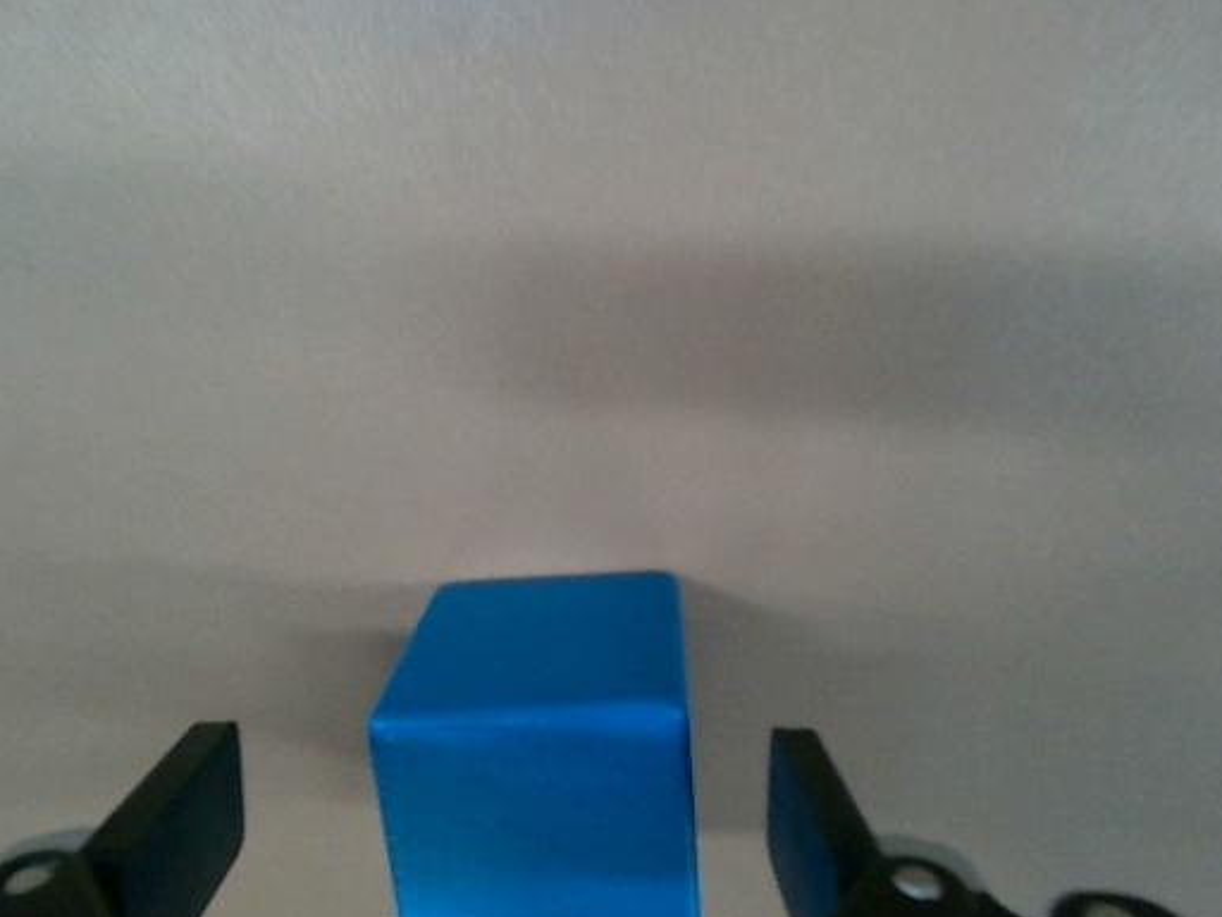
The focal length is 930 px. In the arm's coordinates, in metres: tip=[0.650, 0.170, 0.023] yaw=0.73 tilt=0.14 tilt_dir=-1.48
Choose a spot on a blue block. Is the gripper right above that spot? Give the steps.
Blue block: pixel (531, 748)
Going straight down, the gripper lands at: (515, 753)
Gap right in the picture ~ 0.006 m
Gap up in the picture ~ 0.015 m
Picture right, in the arm's axes = (cos(yaw), sin(yaw)) = (cos(0.73), sin(0.73)) = (0.745, 0.667)
Picture up, in the arm's axes = (-sin(yaw), cos(yaw)) = (-0.667, 0.745)
Move = gap right * picture right + gap up * picture up = 0.006 * (0.745, 0.667) + 0.015 * (-0.667, 0.745) = (-0.006, 0.015) m
Target = tip + move = (0.650, 0.170) + (-0.006, 0.015) = (0.644, 0.185) m
Distance to move = sqrt((-0.006)**2 + 0.015**2) = 0.016 m
Lined up (within 0.02 m)? 0.016 < 0.02, so yes
